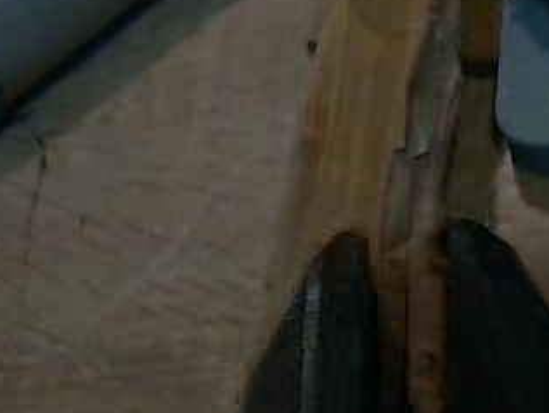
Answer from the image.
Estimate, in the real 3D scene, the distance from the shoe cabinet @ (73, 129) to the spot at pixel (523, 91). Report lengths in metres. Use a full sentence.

I can't tell, because I don't see any shoe cabinet.

